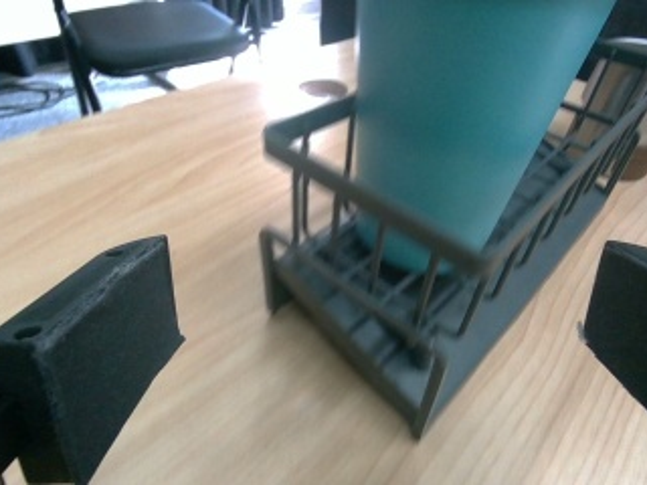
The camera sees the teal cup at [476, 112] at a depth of 12.6 centimetres.
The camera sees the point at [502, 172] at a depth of 14.7 centimetres.
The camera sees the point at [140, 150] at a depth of 33.7 centimetres.
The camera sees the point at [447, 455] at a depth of 17.5 centimetres.
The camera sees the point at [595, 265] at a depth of 26.2 centimetres.
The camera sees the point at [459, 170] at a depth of 14.2 centimetres.
